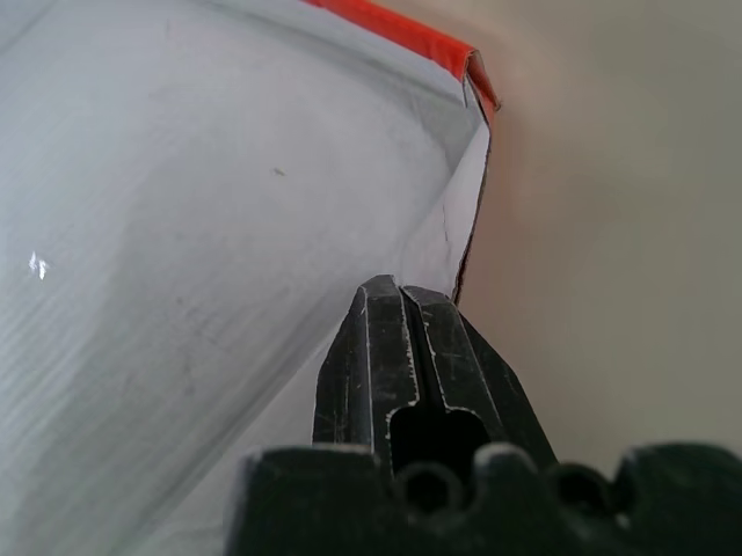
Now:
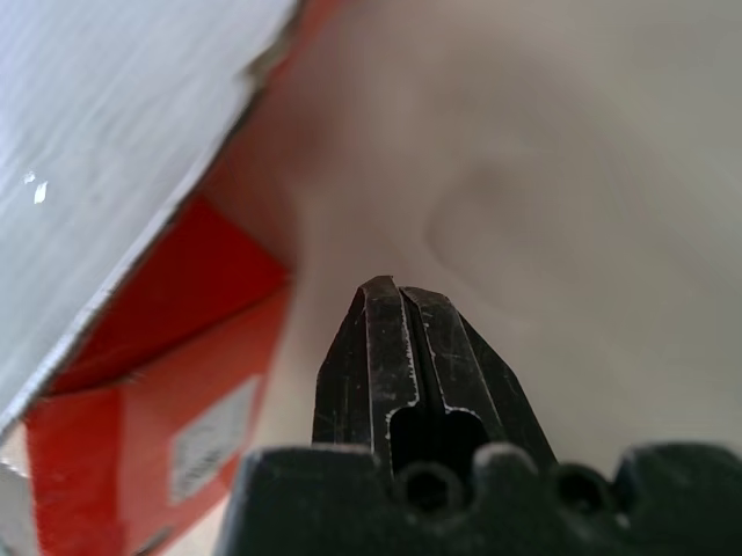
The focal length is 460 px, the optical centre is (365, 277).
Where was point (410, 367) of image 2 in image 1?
on the gripper
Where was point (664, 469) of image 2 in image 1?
on the gripper
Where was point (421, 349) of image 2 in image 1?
on the gripper
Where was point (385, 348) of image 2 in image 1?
on the gripper
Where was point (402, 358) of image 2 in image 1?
on the gripper
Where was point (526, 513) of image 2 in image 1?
on the gripper
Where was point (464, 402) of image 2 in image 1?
on the gripper
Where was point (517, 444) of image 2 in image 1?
on the gripper
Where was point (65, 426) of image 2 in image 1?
out of view
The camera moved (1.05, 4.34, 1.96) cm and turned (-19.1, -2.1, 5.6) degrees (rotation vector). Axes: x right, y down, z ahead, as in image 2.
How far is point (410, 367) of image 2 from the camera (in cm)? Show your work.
In image 1: it moves with the camera, so can't triangulate
Depth by eye ≈ 6.6 cm
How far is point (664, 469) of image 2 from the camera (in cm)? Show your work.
In image 1: it moves with the camera, so can't triangulate
Depth by eye ≈ 4.8 cm
